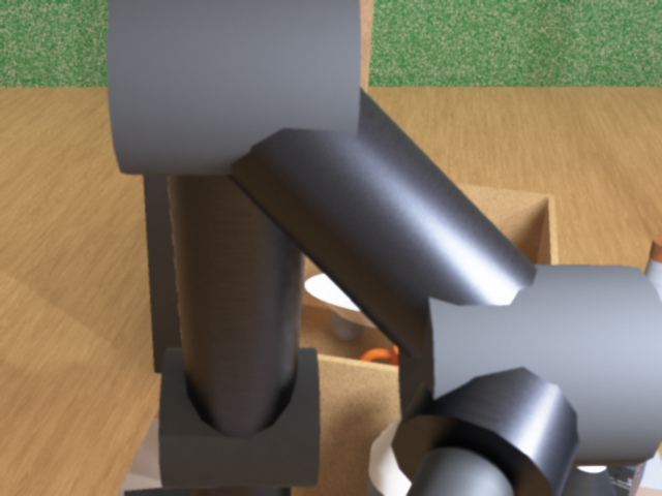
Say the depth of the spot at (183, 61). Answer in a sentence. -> The camera sees the spot at (183, 61) at a depth of 36.5 cm.
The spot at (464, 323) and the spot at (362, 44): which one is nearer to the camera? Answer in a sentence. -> Of the two, the spot at (464, 323) and the spot at (362, 44), the one nearest the camera is the spot at (464, 323).
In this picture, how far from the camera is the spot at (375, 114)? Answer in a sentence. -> In camera coordinates, the spot at (375, 114) has a depth of 39.8 cm.
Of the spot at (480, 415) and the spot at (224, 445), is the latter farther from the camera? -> Yes
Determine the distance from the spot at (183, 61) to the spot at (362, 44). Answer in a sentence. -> The 3D distance between the spot at (183, 61) and the spot at (362, 44) comes to 197.3 cm.
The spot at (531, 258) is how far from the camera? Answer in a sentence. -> The spot at (531, 258) has a depth from the camera of 107.8 cm.
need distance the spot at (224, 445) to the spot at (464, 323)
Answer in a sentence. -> In the real scene, the spot at (224, 445) and the spot at (464, 323) are separated by 25.4 cm, point to point.
